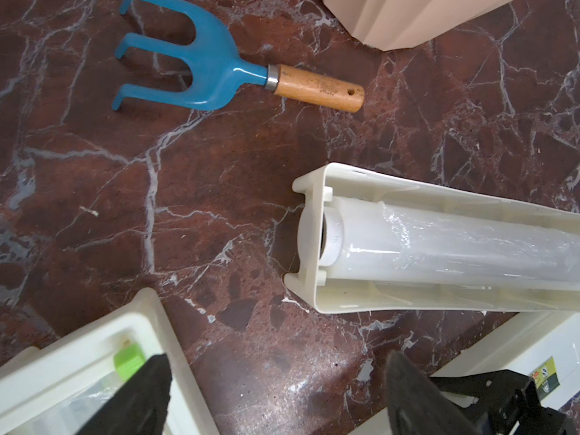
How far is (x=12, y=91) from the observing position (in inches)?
6.99

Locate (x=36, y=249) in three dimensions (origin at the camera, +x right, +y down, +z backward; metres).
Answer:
(-0.165, 0.020, -0.183)

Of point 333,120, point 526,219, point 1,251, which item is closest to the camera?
point 1,251

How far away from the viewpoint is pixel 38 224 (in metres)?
0.18

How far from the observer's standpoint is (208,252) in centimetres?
22.3

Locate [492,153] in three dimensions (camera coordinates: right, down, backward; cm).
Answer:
(22.8, -6.8, -33.7)

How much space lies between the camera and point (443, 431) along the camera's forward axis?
0.221 ft

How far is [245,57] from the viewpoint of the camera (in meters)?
0.23

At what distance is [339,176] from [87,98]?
0.600 ft

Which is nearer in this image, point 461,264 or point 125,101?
point 125,101

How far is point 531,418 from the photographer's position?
0.748ft

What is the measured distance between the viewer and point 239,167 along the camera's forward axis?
0.760 ft

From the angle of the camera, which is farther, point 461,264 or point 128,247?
point 461,264

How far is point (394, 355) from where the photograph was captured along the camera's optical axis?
0.10 meters

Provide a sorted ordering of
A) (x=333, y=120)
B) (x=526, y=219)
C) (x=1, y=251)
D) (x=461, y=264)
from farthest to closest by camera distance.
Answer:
(x=526, y=219), (x=333, y=120), (x=461, y=264), (x=1, y=251)

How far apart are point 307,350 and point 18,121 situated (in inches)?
10.34

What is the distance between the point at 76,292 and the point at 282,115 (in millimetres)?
196

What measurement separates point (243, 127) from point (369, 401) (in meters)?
0.25

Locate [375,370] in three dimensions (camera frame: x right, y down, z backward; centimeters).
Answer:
(7.7, 13.0, -27.7)

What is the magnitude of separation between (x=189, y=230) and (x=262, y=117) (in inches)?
4.09

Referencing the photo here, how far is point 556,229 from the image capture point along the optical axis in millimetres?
280

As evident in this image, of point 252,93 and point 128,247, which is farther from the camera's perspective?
point 252,93

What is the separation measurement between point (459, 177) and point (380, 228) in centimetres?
17.1
